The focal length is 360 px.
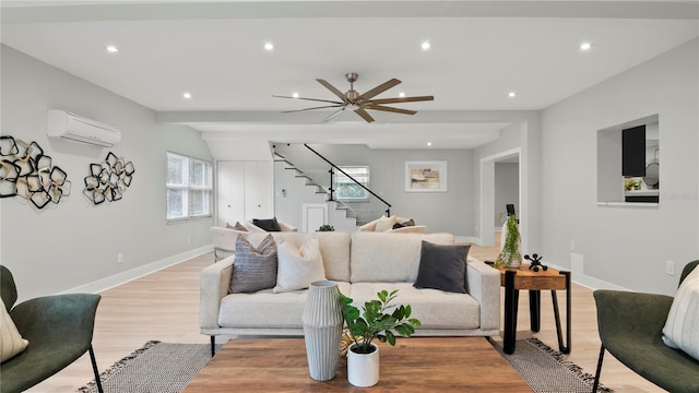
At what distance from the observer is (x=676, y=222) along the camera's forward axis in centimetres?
353

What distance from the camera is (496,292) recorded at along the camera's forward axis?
2.61 metres

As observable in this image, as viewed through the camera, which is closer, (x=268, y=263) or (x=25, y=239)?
(x=268, y=263)

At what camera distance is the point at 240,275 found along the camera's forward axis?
278 centimetres

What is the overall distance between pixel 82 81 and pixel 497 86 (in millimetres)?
5218

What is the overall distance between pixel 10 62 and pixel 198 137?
4.24m

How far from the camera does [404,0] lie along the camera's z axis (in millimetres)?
2449

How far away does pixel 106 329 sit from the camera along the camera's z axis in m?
3.23

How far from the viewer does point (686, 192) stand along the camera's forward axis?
3.43 metres

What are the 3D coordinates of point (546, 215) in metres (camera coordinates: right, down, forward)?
(3.18, 0.31, 5.77)

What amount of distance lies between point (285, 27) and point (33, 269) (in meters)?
3.56

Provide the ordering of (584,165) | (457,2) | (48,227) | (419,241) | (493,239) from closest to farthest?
(457,2) < (419,241) < (48,227) < (584,165) < (493,239)

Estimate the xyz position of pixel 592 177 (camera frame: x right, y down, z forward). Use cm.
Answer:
(321, -25, 472)

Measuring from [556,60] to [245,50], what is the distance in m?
3.23

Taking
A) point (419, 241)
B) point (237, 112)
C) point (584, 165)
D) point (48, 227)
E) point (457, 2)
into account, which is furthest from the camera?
point (237, 112)

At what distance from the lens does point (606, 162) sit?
4.61 metres

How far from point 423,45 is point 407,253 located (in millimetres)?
1967

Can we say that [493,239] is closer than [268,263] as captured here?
No

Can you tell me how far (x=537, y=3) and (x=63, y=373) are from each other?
13.5 ft

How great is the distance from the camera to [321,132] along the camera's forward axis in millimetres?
7664

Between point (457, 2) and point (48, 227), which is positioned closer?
point (457, 2)

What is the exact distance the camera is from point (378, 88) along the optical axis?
3611 mm

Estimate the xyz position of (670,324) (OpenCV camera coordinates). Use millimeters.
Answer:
(1599, 640, 1781)
